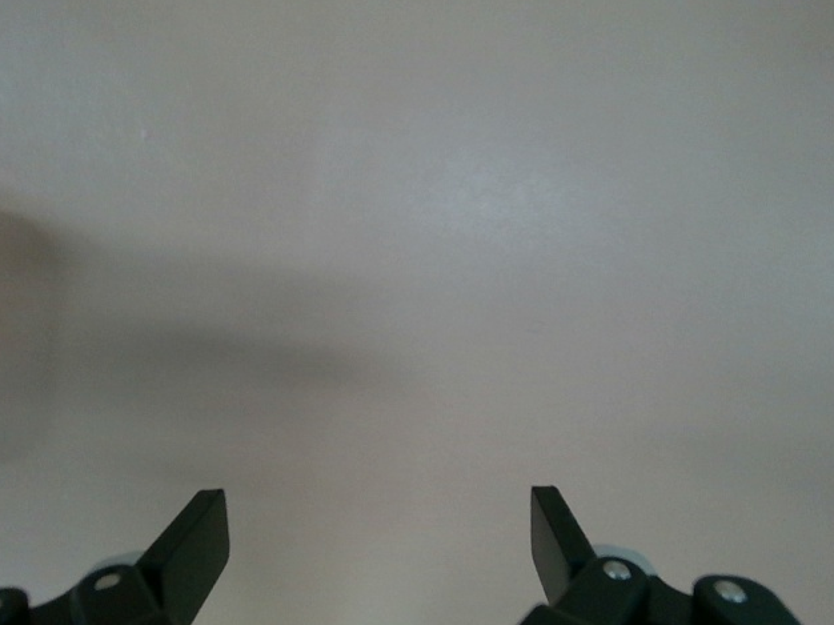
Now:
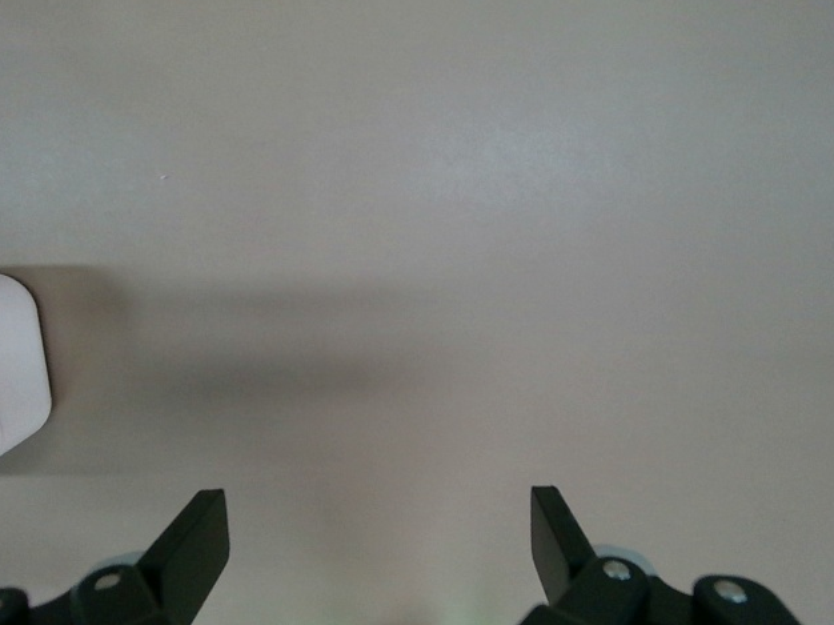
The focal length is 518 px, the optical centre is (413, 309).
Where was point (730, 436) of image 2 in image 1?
[701, 539]
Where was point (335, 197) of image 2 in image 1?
[340, 201]
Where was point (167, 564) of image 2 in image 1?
on the gripper
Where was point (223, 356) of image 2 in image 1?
[170, 352]
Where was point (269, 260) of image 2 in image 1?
[250, 255]
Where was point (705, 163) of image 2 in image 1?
[736, 253]
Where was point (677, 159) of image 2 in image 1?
[710, 242]
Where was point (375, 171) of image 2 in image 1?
[392, 182]
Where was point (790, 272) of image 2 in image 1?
[794, 382]
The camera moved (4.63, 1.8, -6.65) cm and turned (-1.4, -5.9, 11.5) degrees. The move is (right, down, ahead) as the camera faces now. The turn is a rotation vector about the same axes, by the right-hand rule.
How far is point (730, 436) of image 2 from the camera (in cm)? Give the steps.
Match in image 1: (701, 539)
Lens distortion: small
Without the rotation = (701, 539) rotated by (1.4, 5.9, -11.5) degrees = (814, 469)
Parallax in x = 814 - 730 = 84 px
Pixels from centre = 814 - 413 = 401 px
Depth = (focal length * move right - pixels from centre * move ahead) / parallax = (518 * 4.63 - 401 * (-6.65)) / 84 = (2398.34 - (-2666.65)) / 84 = 5064.99 / 84 = 60.3 cm
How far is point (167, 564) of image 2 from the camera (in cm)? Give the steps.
Match in image 1: it moves with the camera, so can't triangulate
Estimated depth: about 11.4 cm
